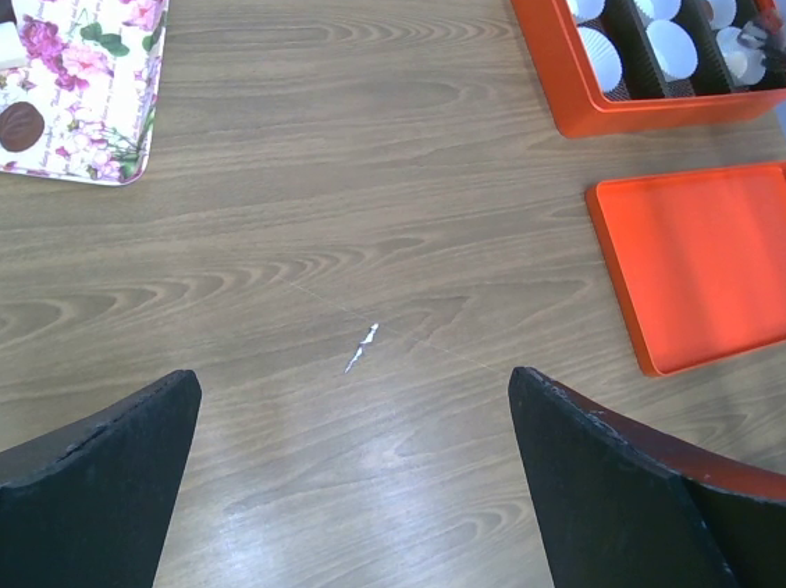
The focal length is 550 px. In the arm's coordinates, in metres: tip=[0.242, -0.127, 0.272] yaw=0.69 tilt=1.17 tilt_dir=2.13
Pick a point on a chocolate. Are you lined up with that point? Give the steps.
Chocolate: pixel (21, 124)
Spot straight below the gripper: (247, 435)
Error right in the image: about -0.172 m
Error up in the image: about 0.213 m
Image right, in the arm's axes = (cos(yaw), sin(yaw)) = (cos(0.69), sin(0.69)) = (0.771, 0.637)
Image up, in the arm's axes = (-sin(yaw), cos(yaw)) = (-0.637, 0.771)
Move = error right * image right + error up * image up = -0.172 * (0.771, 0.637) + 0.213 * (-0.637, 0.771) = (-0.268, 0.055) m
Goal = tip + move = (0.242, -0.127) + (-0.268, 0.055) = (-0.026, -0.072) m
Length of the move = sqrt((-0.268)^2 + 0.055^2) = 0.274 m
Lined up (within 0.02 m)? 0.274 >= 0.02, so no
